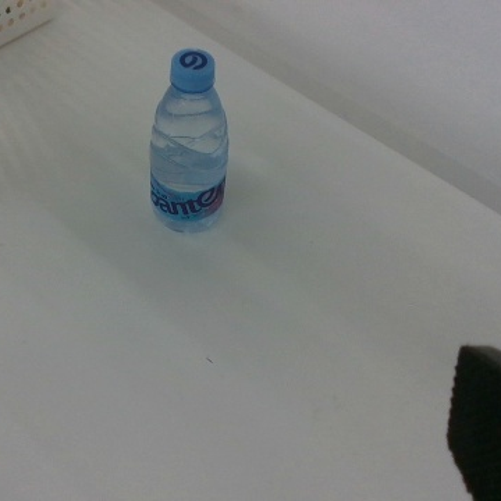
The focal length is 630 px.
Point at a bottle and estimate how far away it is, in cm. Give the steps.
Position in the image: (189, 134)
Edges: (152, 140), (227, 140)
Span in the image = 227 - 152 = 75 px
Physical span ≈ 6.0 cm
Distance from the camera = focal length * physical span / span in the image = 630 * 6.0 / 75 = 50.4 cm
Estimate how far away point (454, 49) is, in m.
0.604
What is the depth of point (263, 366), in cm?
50.5
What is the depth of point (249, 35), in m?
0.788
